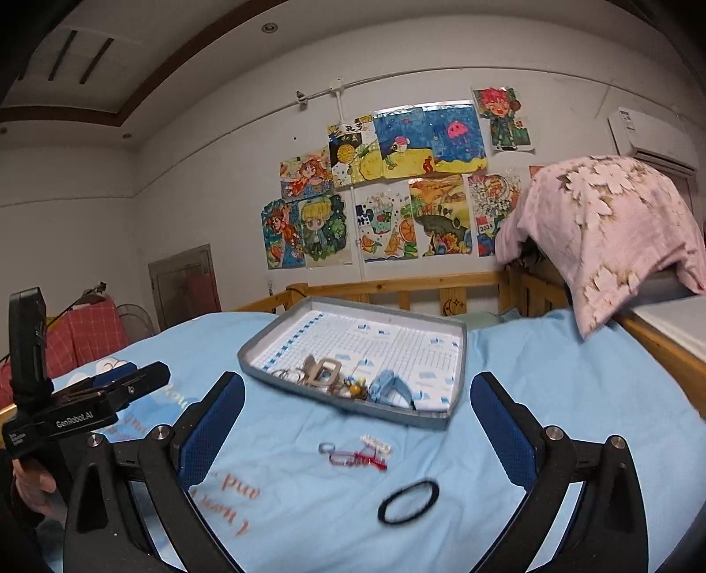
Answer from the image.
The estimated depth of the blue clip at pixel [388, 387] from the camera is 35 cm.
Looking through the camera, the wooden bed rail at pixel [397, 286] is about 123 cm away.
From the viewpoint of this photo, pixel [441, 489] is 19 cm away.
Pixel [165, 102] sits 131 cm from the camera.
In this image, the depth of the grey tray at pixel [260, 360] is roughly 46 cm.
The range from the camera to the white hair pin at pixel [375, 443] is 30 cm.
